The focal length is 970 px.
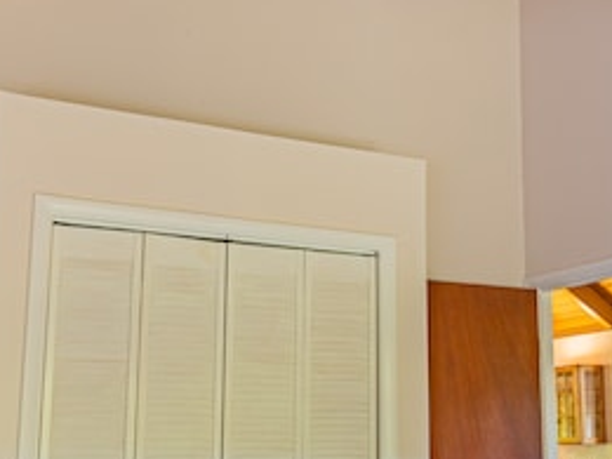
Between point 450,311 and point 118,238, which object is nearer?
point 118,238

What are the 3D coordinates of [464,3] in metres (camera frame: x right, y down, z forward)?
(0.79, -1.12, 4.79)

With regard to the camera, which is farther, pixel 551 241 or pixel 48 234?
pixel 551 241

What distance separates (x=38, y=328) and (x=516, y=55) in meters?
2.77

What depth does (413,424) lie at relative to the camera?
12.7ft

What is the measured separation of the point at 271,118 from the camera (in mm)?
4217

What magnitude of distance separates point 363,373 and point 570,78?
1763 mm

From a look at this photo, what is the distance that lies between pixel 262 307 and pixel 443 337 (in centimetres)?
99

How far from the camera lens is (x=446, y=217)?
4.52 m

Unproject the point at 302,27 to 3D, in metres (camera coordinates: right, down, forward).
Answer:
(-0.01, -0.90, 4.37)

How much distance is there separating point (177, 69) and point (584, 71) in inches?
72.3

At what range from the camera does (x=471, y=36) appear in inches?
188

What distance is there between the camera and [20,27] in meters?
3.86

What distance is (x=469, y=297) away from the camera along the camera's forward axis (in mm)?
4356

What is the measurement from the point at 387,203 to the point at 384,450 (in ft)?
3.28

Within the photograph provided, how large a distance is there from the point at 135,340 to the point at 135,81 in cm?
113

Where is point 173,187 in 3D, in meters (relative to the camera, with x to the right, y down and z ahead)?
(-0.48, -0.15, 3.58)

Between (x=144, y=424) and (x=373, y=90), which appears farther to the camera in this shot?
(x=373, y=90)

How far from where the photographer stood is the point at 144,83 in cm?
400

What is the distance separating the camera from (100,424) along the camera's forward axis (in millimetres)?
3327

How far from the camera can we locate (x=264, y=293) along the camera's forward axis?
3683mm
